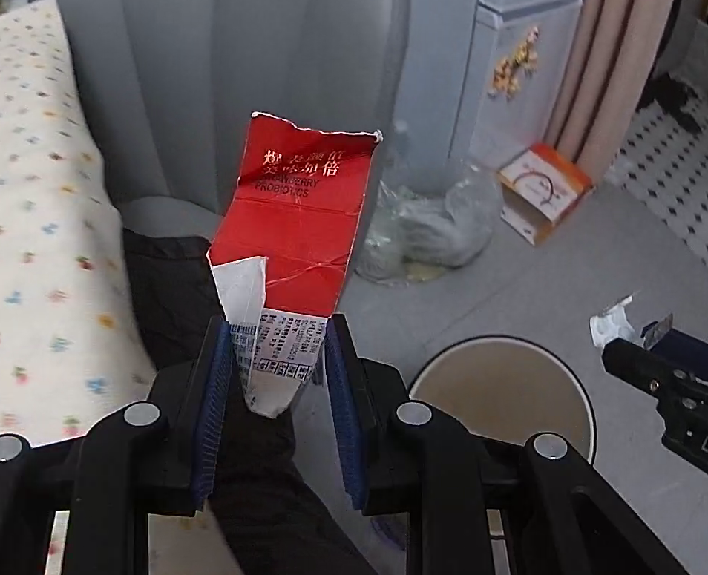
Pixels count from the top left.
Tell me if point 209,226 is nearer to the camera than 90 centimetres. Yes
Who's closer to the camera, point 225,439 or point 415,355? Point 225,439
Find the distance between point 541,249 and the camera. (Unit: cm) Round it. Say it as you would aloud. One hundred sixteen centimetres
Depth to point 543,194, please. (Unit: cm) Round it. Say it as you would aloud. One hundred thirteen centimetres
